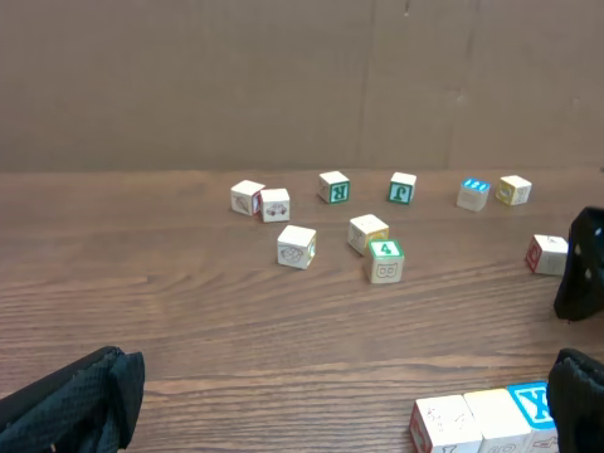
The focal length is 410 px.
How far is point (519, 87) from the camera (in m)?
0.614
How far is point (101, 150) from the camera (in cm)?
59.0
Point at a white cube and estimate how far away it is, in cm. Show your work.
Position in the image: (298, 238)
Edge pixels: (293, 265), (300, 227)
Apparent size = √((300 - 293)² + (265 - 227)²) = 39 px
Actual size ≈ 3.8 cm
Distance from the camera = focal length · actual size / apparent size = 410 · 3.8 / 39 = 39.9 cm
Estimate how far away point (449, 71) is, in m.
0.587
